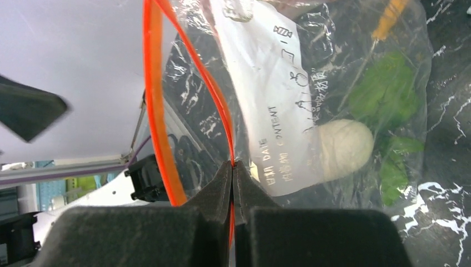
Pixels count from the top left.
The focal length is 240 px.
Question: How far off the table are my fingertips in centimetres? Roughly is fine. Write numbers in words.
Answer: twenty-one centimetres

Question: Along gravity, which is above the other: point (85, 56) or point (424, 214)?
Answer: point (85, 56)

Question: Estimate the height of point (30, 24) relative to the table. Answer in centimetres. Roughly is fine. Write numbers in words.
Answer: twenty-two centimetres

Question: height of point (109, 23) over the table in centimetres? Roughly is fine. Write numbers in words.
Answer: nine centimetres

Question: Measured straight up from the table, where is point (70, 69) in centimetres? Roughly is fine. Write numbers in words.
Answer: fourteen centimetres

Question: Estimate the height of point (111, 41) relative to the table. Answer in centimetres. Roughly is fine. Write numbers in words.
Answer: eight centimetres

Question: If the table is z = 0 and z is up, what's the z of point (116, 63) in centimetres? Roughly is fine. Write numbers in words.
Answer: five centimetres

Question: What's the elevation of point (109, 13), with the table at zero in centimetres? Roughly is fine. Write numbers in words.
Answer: ten centimetres

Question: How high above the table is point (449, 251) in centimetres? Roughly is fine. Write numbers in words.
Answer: zero centimetres

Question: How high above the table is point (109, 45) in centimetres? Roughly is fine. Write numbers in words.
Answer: eight centimetres

